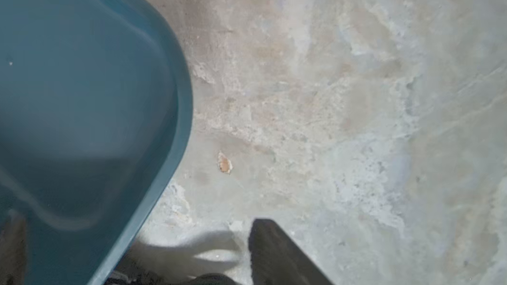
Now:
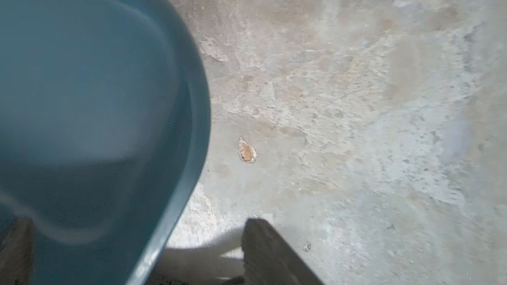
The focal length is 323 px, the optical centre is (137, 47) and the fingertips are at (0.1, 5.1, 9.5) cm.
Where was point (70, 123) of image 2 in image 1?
[75, 122]
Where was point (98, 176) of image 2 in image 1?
[94, 171]
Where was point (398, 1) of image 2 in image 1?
[355, 50]
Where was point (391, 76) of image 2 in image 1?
[347, 111]
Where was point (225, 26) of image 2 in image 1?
[215, 54]
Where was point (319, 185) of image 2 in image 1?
[283, 199]
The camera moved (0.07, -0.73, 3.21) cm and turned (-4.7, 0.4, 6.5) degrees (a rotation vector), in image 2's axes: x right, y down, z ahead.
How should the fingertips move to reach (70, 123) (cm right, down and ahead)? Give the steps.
Same point in image 1: (75, 122)
Lens distortion: small
Without the rotation = (75, 122) rotated by (4.7, -0.4, -6.5) degrees = (81, 101)
Disparity in y = 101 - 123 = -22 px
Pixels from centre = 101 - 47 = 54 px
Depth = (focal length · move down - pixels from centre · move ahead) / disparity = (323 · (-0.73) - 54 · 3.21) / (-22) = (-235.79 - 173.34) / (-22) = -409.13 / (-22) = 18.6 cm
Right of the camera ≈ -3.8 cm
Down from the camera ≈ 4.1 cm
From the fingertips = (right, down, depth) - fingertips = (-3.8, 4.1, 18.6) - (0.1, 5.1, 9.5) = (-3.9, -1.0, 9.1) cm
Between the fingers? no
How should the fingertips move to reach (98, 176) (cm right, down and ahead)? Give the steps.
Same point in image 1: (94, 171)
Lens distortion: small
Without the rotation = (94, 171) rotated by (4.7, -0.4, -6.5) degrees = (105, 146)
Disparity in y = 146 - 176 = -30 px
Pixels from centre = 146 - 47 = 99 px
Depth = (focal length · move down - pixels from centre · move ahead) / disparity = (323 · (-0.73) - 99 · 3.21) / (-30) = (-235.79 - 317.79) / (-30) = -553.58 / (-30) = 18.5 cm
Right of the camera ≈ -2.2 cm
Down from the camera ≈ 6.8 cm
From the fingertips = (right, down, depth) - fingertips = (-2.2, 6.8, 18.5) - (0.1, 5.1, 9.5) = (-2.3, 1.7, 9.0) cm
Between the fingers? no
